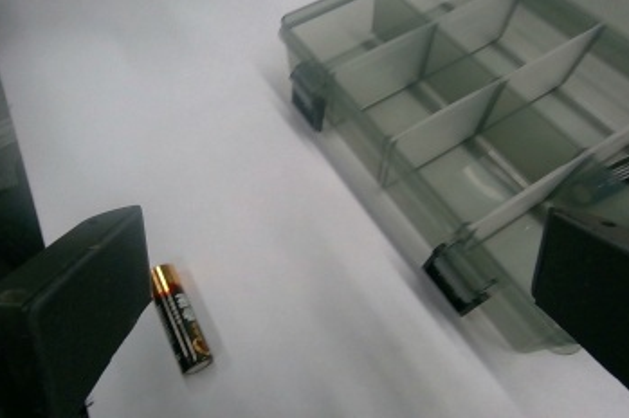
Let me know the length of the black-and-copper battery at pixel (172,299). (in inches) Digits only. 2
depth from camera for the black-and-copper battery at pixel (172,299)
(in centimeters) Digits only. 17
